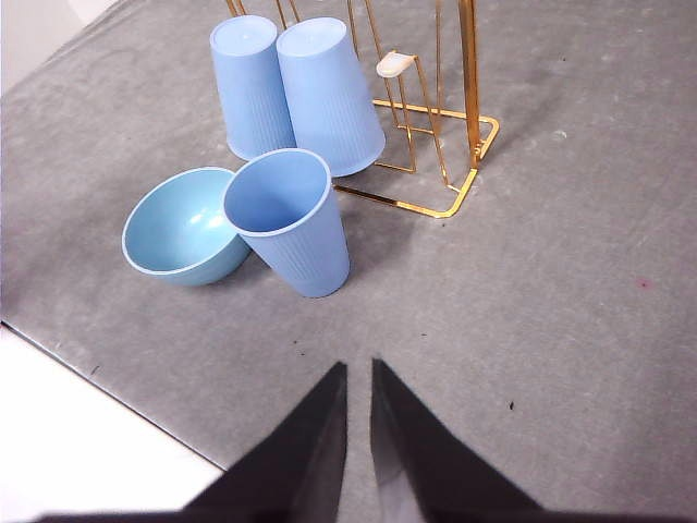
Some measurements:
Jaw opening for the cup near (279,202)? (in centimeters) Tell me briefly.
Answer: The real width of the cup near (279,202) is roughly 7.1cm.
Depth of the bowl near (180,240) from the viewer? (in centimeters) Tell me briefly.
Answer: Along the camera's viewing axis, the bowl near (180,240) is 47.4cm out.
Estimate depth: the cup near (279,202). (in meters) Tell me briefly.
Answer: The distance from the camera to the cup near (279,202) is 0.388m.
